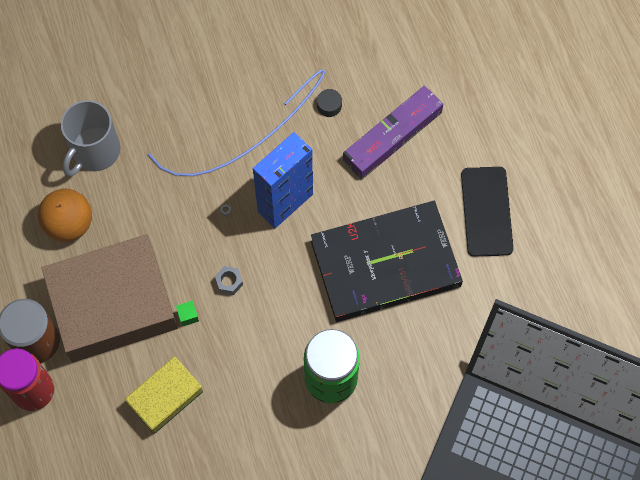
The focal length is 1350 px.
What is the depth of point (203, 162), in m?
2.21
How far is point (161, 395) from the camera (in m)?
2.04
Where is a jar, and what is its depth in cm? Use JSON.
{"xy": [25, 380], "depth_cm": 194.5}
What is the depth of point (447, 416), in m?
2.05
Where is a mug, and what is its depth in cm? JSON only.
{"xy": [86, 131], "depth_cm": 222.2}
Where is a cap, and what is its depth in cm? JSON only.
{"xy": [329, 103], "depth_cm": 221.9}
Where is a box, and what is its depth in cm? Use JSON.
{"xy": [108, 298], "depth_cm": 206.3}
